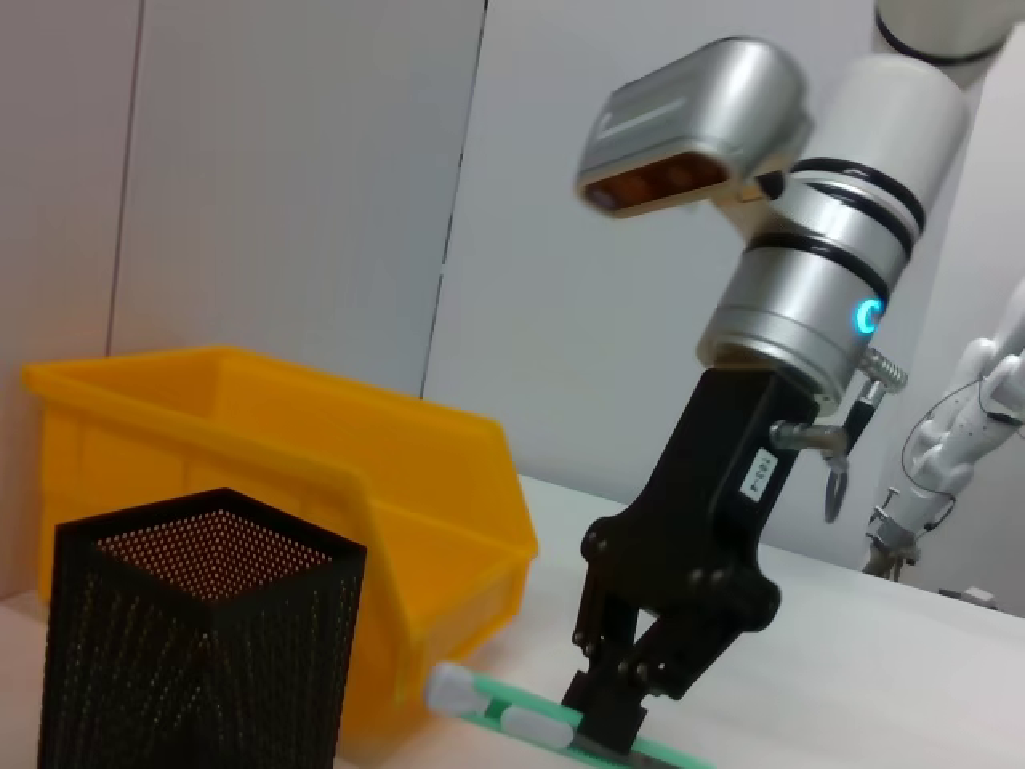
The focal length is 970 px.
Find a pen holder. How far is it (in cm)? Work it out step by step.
Location: (200, 657)
Endpoints: (49, 622), (351, 644)
Apparent size = sqrt((351 - 49)**2 + (644 - 622)**2) = 303 px
Real size ~ 9.6 cm
Distance from the camera = focal length * real size / apparent size = 970 * 9.6 / 303 = 30.7 cm
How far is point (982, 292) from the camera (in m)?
2.363
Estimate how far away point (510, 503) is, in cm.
50.8
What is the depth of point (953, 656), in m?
0.637
